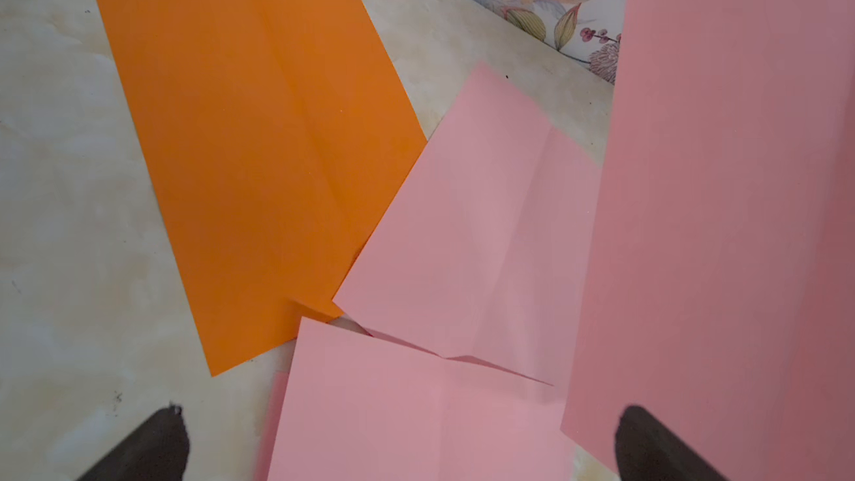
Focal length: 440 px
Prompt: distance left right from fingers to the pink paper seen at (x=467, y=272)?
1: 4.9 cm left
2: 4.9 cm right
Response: 2: 4.9 cm right

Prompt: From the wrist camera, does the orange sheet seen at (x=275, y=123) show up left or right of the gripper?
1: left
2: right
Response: 1: left

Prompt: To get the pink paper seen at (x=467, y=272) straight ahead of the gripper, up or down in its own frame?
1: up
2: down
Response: 2: down

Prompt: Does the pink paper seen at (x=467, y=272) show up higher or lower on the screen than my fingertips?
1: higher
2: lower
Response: 1: higher

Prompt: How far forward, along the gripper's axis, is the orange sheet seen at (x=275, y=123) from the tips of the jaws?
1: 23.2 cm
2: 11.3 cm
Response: 1: 23.2 cm

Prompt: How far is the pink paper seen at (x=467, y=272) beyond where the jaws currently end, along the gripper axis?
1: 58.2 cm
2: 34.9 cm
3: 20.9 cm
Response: 3: 20.9 cm

